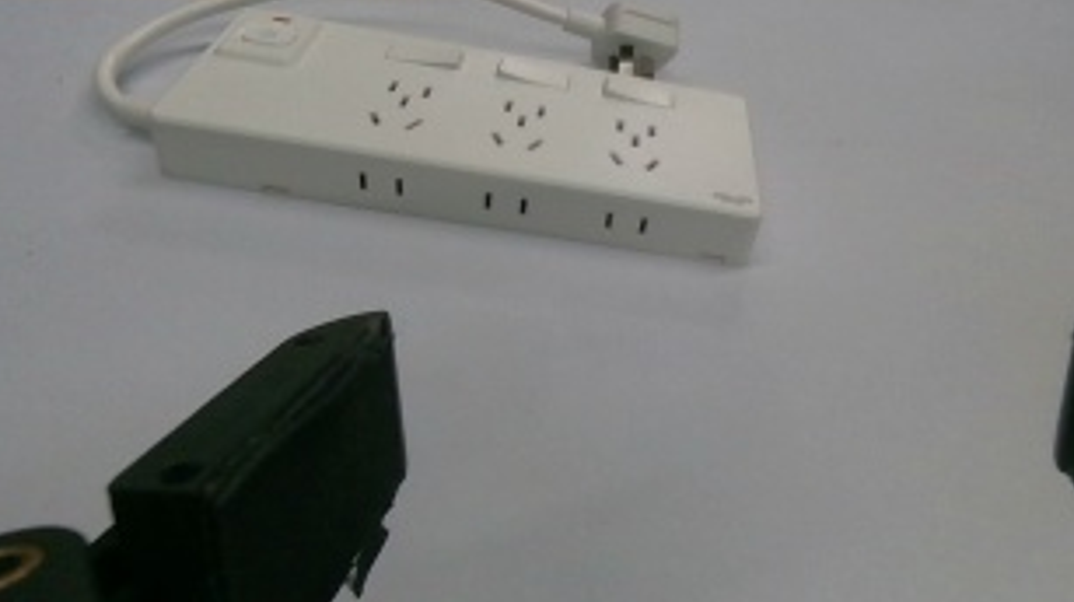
Input: How long is the white power strip physically in inches? Return JSON.
Output: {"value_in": 8.3}
Input: What's the camera's distance to the white power strip in inches? Return JSON.
Output: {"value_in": 10.8}
